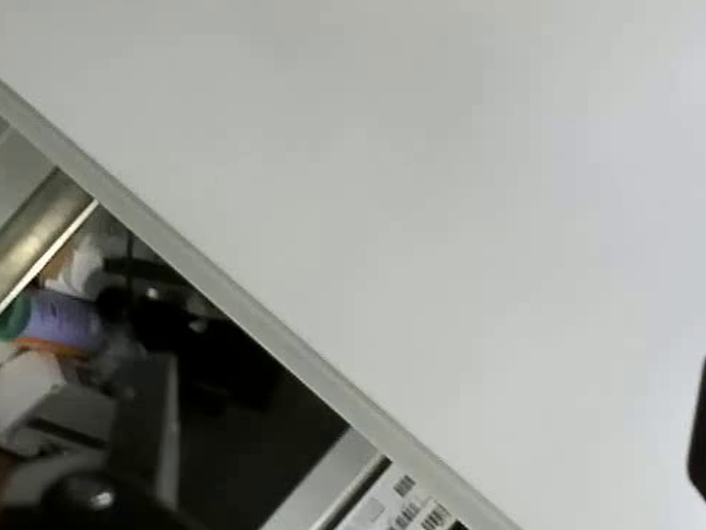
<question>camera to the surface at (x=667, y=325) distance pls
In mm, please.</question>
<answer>500</answer>
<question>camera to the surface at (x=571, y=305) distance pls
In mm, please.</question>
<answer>507</answer>
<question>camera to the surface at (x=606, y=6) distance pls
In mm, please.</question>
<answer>563</answer>
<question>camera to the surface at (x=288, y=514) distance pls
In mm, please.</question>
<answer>540</answer>
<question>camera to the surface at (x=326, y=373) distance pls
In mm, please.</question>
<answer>512</answer>
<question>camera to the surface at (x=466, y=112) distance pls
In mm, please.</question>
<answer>549</answer>
